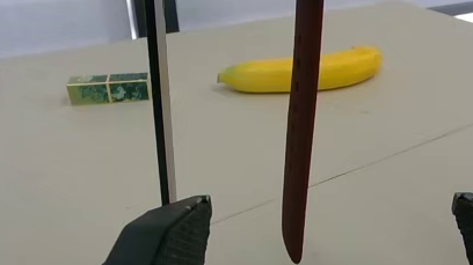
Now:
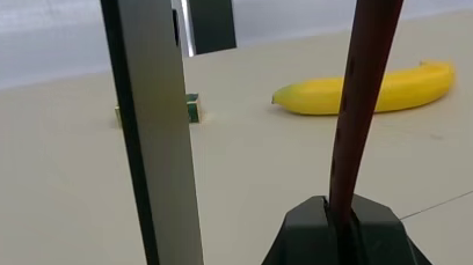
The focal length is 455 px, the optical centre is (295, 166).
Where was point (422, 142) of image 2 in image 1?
[353, 116]
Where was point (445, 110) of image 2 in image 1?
[373, 89]
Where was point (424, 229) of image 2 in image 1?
[353, 185]
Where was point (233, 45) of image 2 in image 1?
[176, 29]
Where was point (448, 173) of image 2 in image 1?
[373, 140]
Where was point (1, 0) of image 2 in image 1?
out of view
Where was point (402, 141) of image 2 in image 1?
[336, 115]
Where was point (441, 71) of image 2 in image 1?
[369, 54]
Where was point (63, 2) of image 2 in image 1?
out of view
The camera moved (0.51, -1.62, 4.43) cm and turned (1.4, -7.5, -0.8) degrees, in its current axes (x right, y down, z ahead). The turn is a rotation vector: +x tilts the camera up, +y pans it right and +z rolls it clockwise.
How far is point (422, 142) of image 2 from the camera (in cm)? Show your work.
In image 1: (353, 116)
Lens distortion: small
Without the rotation = (353, 116) rotated by (-1.4, 7.5, 0.8) degrees = (415, 127)
Disparity in y = 127 - 142 = -15 px
Pixels from centre = 127 - 166 = -39 px
Depth = (focal length * move down - pixels from centre * move ahead) / disparity = (455 * (-1.62) - (-39) * 4.43) / (-15) = (-737.1 - (-172.77)) / (-15) = -564.33 / (-15) = 37.6 cm
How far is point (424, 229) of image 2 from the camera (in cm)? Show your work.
In image 1: (353, 185)
Lens distortion: small
Without the rotation = (353, 185) rotated by (-1.4, 7.5, 0.8) degrees = (415, 198)
Disparity in y = 198 - 229 = -31 px
Pixels from centre = 198 - 166 = 32 px
Depth = (focal length * move down - pixels from centre * move ahead) / disparity = (455 * (-1.62) - 32 * 4.43) / (-31) = (-737.1 - 141.76) / (-31) = -878.86 / (-31) = 28.4 cm
